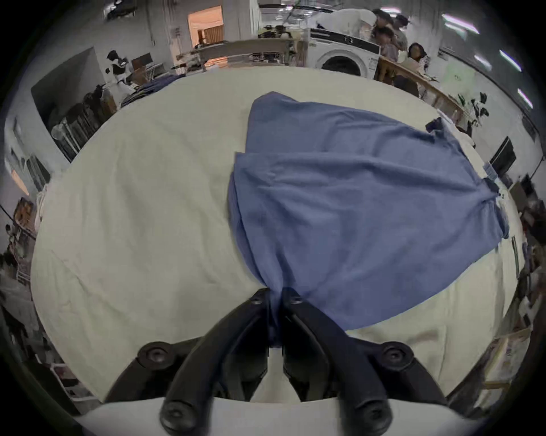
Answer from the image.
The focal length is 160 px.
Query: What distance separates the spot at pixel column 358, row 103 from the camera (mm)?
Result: 283 mm.
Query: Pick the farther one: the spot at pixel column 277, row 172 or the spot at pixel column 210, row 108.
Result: The spot at pixel column 210, row 108.
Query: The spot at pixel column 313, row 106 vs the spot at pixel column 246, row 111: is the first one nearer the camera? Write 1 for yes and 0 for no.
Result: 1
